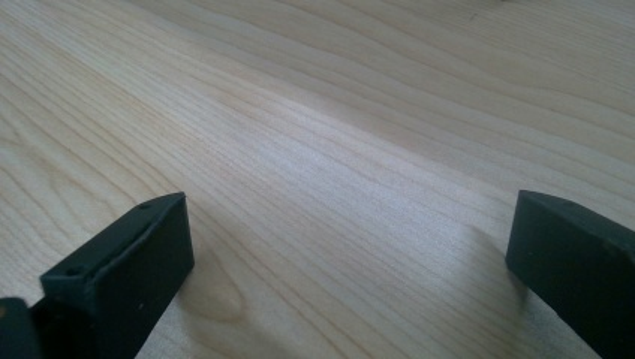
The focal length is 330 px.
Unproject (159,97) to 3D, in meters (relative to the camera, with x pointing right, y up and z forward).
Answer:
(-0.079, 0.041, 0.163)

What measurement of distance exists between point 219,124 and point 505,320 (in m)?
0.145

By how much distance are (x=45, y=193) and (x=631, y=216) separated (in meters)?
0.251

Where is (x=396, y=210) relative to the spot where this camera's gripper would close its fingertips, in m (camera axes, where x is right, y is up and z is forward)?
(0.025, -0.007, 0.026)

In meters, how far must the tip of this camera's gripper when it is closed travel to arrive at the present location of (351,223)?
0.026

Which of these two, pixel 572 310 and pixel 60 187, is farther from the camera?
pixel 60 187

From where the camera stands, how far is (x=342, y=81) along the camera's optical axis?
0.557 ft

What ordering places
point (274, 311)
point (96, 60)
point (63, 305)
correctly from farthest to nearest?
point (96, 60) → point (274, 311) → point (63, 305)

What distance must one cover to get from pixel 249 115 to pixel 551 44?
17.5cm

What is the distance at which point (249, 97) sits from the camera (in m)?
0.163

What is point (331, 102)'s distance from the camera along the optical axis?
0.163 m

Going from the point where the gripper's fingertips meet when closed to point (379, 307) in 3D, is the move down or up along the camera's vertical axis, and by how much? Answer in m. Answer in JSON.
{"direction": "down", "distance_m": 0.041}

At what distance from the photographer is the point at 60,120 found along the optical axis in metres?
0.158

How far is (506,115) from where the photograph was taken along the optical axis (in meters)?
0.161

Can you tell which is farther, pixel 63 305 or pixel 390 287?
pixel 390 287

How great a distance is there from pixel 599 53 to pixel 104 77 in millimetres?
270

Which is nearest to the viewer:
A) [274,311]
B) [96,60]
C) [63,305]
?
[63,305]

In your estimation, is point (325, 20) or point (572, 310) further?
point (325, 20)

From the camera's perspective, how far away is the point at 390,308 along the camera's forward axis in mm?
120

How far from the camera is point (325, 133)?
15.4cm

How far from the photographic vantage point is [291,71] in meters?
0.173

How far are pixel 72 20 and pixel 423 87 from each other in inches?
7.92

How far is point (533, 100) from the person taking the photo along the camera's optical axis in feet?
0.542

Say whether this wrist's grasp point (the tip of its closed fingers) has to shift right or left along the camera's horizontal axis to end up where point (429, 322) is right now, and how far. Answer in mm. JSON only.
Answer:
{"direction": "right", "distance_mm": 32}

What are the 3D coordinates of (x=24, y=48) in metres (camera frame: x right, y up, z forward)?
(-0.159, 0.071, 0.177)

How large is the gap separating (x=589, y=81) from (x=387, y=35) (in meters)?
0.110

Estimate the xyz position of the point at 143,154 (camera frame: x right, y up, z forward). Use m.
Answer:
(-0.080, 0.011, 0.149)
